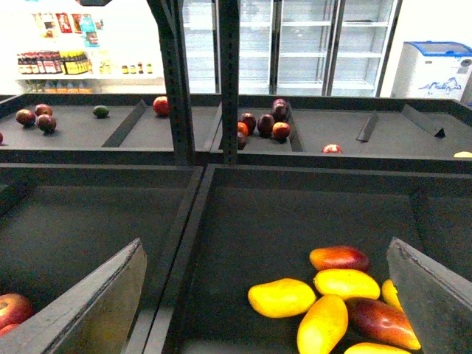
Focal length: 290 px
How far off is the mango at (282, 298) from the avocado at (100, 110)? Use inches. 54.5 in or so.
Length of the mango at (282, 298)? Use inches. Best guess, 4.5 in.
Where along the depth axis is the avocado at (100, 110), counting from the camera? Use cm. Roughly 150.9 cm.
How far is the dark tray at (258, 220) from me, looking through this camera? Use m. 0.770 m, roughly.
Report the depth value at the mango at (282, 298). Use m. It's roughly 0.519 m from the lens.
